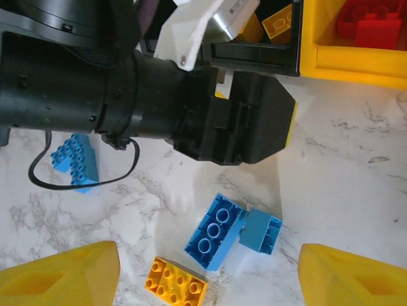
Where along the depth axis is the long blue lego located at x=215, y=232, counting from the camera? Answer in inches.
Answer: 10.4
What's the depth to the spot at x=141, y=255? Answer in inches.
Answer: 12.4
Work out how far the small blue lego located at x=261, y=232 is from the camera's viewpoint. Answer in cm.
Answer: 22.5
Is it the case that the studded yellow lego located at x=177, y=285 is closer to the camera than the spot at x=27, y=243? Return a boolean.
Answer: true
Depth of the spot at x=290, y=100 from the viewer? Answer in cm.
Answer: 19.5
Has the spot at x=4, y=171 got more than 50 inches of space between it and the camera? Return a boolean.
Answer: false
